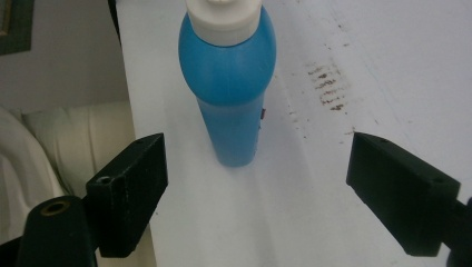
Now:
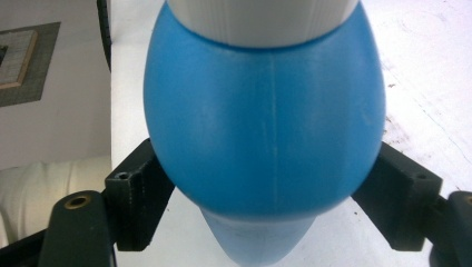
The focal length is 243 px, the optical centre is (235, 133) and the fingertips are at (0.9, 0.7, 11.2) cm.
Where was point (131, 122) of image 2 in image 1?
[142, 72]
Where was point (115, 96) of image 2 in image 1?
[126, 51]
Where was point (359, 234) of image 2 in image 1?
[305, 149]
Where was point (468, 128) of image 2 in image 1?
[393, 79]
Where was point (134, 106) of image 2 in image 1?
[144, 59]
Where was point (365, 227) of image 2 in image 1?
[311, 145]
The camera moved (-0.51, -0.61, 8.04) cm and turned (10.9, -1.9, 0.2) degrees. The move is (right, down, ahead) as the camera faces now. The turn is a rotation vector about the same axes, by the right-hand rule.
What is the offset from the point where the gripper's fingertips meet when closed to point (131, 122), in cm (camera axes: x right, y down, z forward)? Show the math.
In image 1: (142, 72)
Lens distortion: small
With the camera's turn undone = (142, 72) rotated by (-10.9, 1.9, -0.2) degrees = (153, 120)
Shift in x = 153 − 131 = 22 px
Pixels from centre = 153 − 235 = -82 px
Depth = (focal length × move right − pixels from centre × move ahead) ÷ shift = (243 × (-0.51) − (-82) × 8.04) ÷ 22 = (-123.93 − (-659.28)) ÷ 22 = 535.35 ÷ 22 = 24.3 cm
Right of the camera = (x − centre x) × depth ÷ focal length = (131 − 235) × 24.3 ÷ 243 = -10.4 cm
Down from the camera = (y − centre y) × depth ÷ focal length = (122 − 133) × 24.3 ÷ 243 = -1.1 cm
Offset = (right, down, depth) − fingertips = (-10.4, -1.1, 24.3) − (0.9, 0.7, 11.2) = (-11.3, -1.8, 13.1) cm
Would closing now pinch that exact spot? no
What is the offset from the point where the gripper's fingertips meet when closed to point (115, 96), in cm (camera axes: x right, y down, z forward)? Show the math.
In image 1: (126, 51)
Lens distortion: small
With the camera's turn undone = (126, 51) rotated by (-10.9, 1.9, -0.2) degrees = (140, 101)
Shift in x = 140 − 115 = 25 px
Pixels from centre = 140 − 235 = -95 px
Depth = (focal length × move right − pixels from centre × move ahead) ÷ shift = (243 × (-0.51) − (-95) × 8.04) ÷ 25 = (-123.93 − (-763.8)) ÷ 25 = 639.87 ÷ 25 = 25.6 cm
Right of the camera ≈ -12.8 cm
Down from the camera ≈ -3.9 cm
Offset = (right, down, depth) − fingertips = (-12.8, -3.9, 25.6) − (0.9, 0.7, 11.2) = (-13.7, -4.6, 14.4) cm
Would closing now pinch that exact spot? no
